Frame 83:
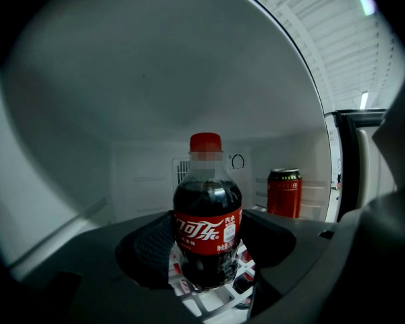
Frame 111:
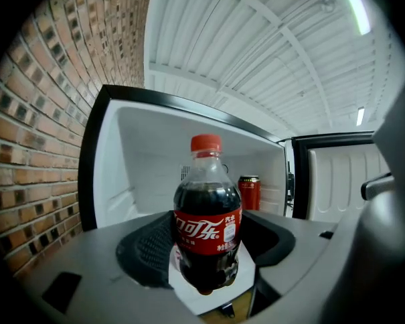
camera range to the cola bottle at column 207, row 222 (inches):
2.4
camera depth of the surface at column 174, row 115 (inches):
4.6
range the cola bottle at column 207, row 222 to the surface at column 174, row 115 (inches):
4.6
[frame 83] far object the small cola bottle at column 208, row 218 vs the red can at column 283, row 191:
red can
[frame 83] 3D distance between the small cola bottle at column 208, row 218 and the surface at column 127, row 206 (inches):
6.6
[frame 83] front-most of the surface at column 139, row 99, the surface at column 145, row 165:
surface at column 139, row 99
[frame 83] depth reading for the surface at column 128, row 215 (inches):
5.8
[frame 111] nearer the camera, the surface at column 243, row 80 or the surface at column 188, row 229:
surface at column 188, row 229
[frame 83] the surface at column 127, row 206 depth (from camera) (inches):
5.8
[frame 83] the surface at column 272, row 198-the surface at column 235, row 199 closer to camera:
surface at column 235, row 199
